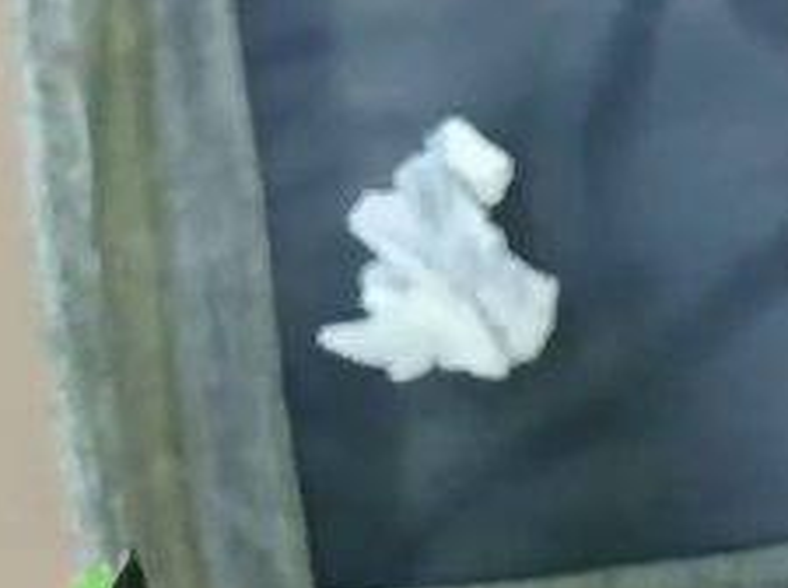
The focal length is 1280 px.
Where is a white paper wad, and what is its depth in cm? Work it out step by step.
Pixel: (446, 260)
Opposite edges: (423, 377), (485, 136)
Apparent span = √((485 - 423)² + (377 - 136)²) = 249 px
Real span ≈ 6.6 cm
Depth = focal length · real span / apparent span = 1280 · 6.6 / 249 = 33.9 cm
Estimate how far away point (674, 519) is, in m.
0.333
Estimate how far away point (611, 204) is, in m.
0.342
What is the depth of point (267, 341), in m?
0.350
